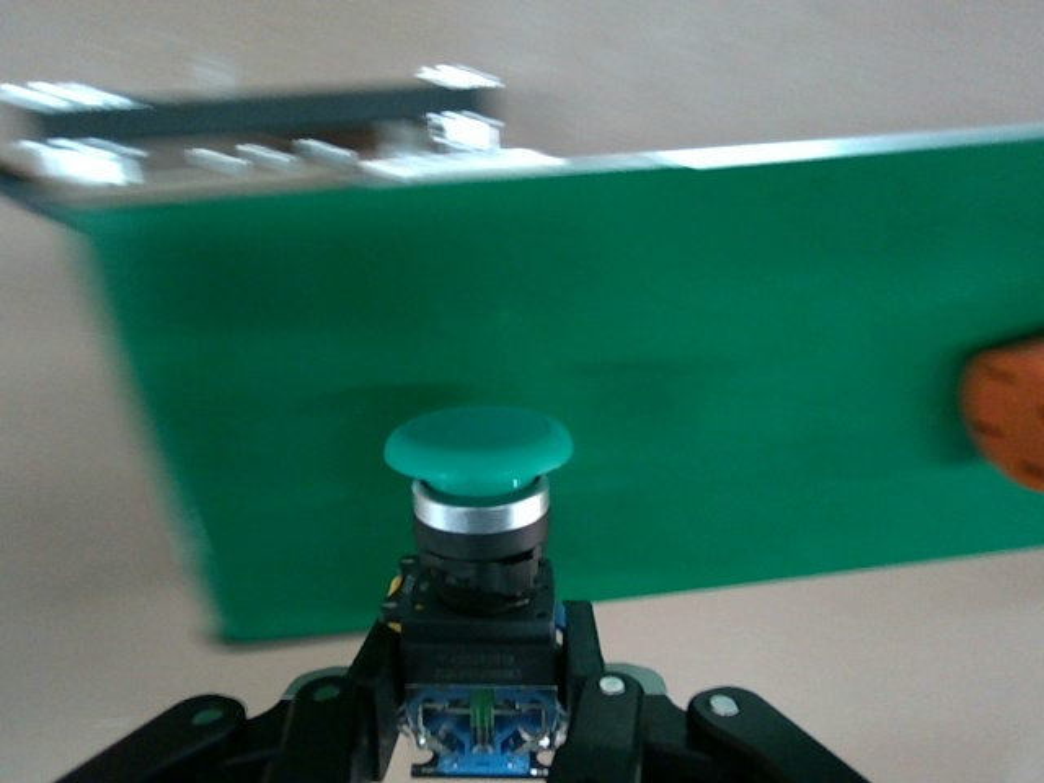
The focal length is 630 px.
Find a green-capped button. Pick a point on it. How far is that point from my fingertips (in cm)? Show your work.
Where the fingertips would meet: at (487, 637), depth: about 16.4 cm
Green-capped button: at (477, 449), depth: about 13.7 cm
Forward = object depth - fingertip depth = 13.7 - 16.4 = -2.7 cm
Right of the fingertips: about 0.0 cm
Down from the fingertips: about -5.1 cm
Total distance = sqrt(forward^2 + right^2 + down^2) = sqrt((-2.7)^2 + 0.0^2 + (-5.1)^2) = 5.8 cm
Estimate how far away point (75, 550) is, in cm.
28.2
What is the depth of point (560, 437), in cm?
14.6
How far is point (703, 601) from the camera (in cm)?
32.7
